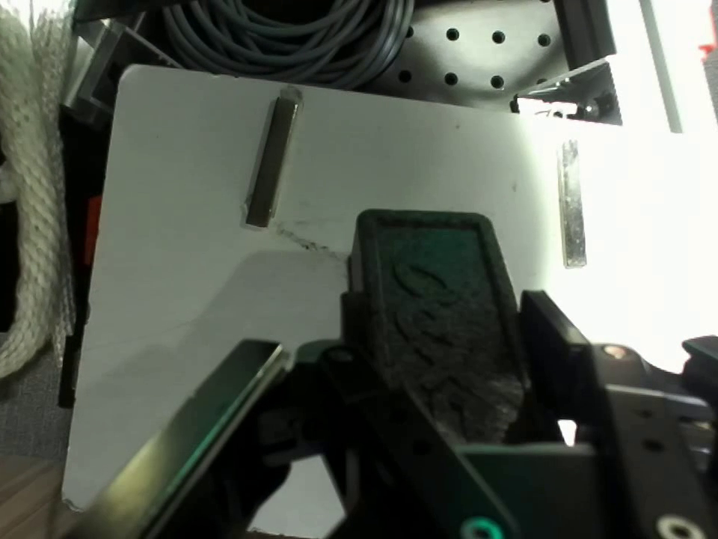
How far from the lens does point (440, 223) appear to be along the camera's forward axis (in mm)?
183

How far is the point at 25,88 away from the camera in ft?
0.77

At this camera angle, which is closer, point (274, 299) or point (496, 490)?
point (496, 490)

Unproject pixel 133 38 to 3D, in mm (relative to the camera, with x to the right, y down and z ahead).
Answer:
(-110, -113, 267)

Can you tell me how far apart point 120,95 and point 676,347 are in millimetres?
278

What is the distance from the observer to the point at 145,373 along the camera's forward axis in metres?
0.25

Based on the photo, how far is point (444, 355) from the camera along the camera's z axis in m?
0.15

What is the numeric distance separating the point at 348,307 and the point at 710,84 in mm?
286

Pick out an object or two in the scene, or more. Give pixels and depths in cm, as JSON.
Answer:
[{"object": "white panel", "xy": [180, 187], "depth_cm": 25.1}, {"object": "black oblong block", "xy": [424, 284], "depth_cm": 16.8}, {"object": "pale flat panel", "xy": [413, 154], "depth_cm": 25.3}]

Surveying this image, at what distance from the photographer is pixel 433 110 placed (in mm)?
254

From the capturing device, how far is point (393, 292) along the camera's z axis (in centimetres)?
16.5

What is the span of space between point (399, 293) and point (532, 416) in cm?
5.0

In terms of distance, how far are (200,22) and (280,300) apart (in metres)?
0.15

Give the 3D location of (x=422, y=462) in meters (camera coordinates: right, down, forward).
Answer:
(0.010, 0.029, 0.083)

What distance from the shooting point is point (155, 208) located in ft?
0.82

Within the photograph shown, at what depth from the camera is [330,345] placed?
0.417 feet

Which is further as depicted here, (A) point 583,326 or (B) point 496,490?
(A) point 583,326

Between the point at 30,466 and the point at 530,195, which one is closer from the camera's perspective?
the point at 530,195
